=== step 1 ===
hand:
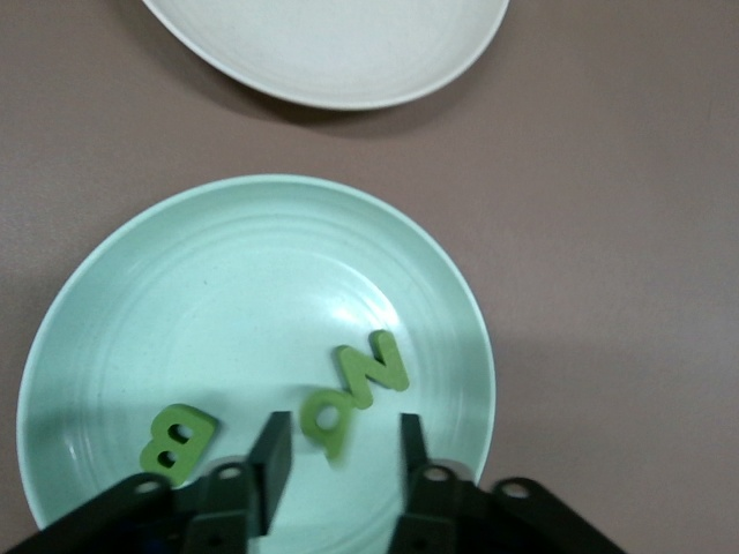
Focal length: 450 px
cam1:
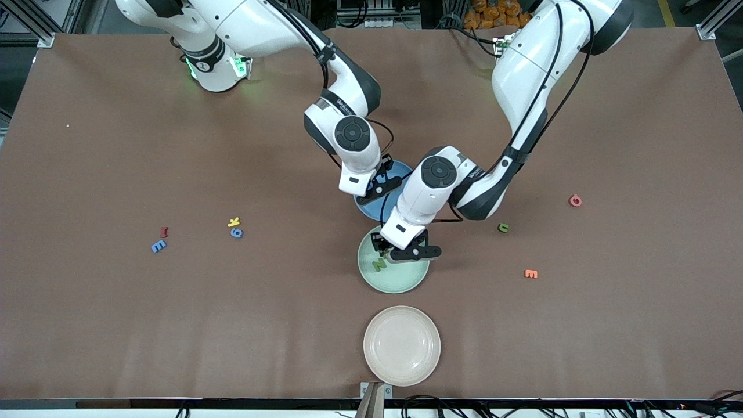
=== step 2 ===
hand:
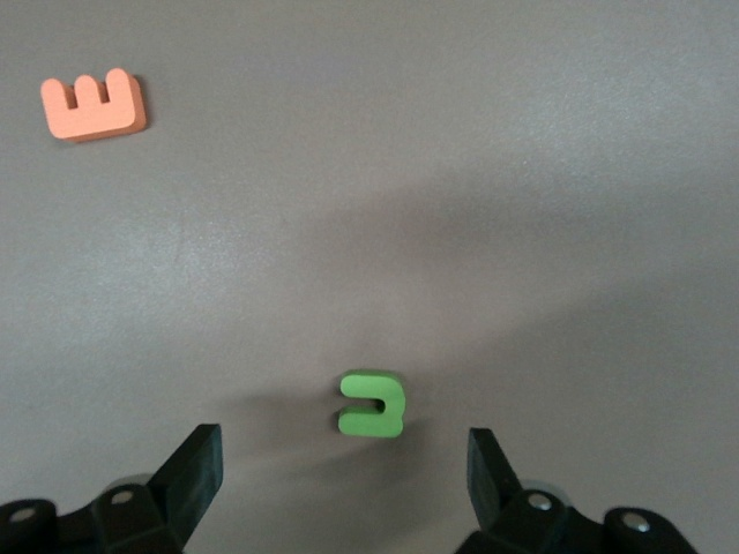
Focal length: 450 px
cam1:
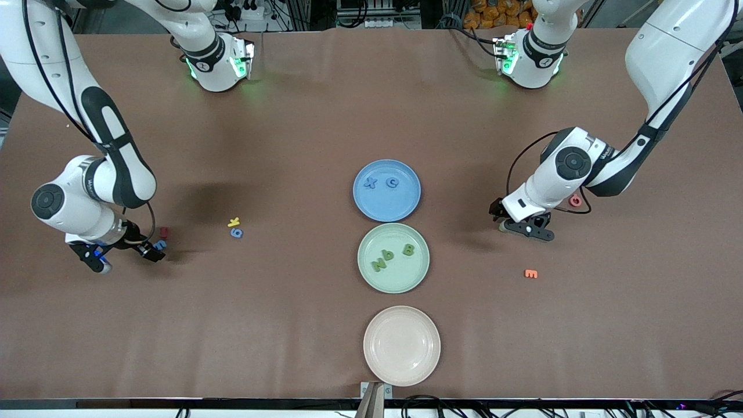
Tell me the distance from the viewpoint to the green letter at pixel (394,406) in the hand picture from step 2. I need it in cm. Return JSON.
{"value_cm": 16.7}

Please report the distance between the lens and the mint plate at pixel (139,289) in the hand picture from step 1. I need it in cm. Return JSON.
{"value_cm": 18.8}

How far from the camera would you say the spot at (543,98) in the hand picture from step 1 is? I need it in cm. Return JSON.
{"value_cm": 26.4}

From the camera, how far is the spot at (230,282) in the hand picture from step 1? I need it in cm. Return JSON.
{"value_cm": 20.6}

